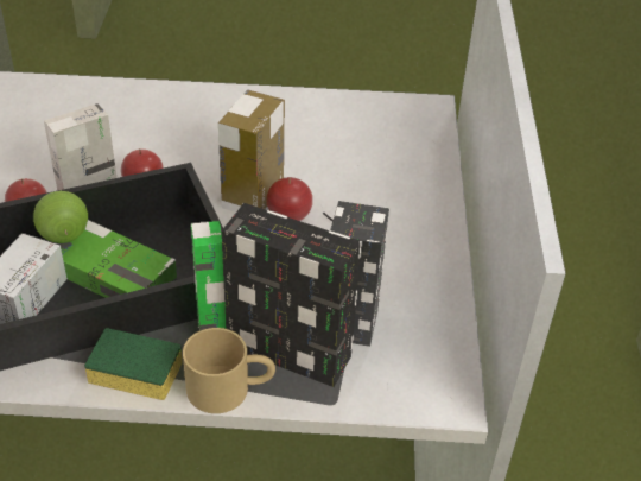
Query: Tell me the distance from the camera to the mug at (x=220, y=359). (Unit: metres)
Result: ~1.28 m
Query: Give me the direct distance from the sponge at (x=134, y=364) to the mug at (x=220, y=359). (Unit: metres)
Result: ~0.11 m
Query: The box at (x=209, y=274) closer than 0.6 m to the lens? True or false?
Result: false
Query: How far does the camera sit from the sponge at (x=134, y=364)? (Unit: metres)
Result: ~1.25 m
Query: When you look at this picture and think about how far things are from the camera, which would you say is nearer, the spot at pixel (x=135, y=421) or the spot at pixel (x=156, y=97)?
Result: the spot at pixel (x=135, y=421)
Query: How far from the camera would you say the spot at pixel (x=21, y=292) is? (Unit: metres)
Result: ~1.30 m
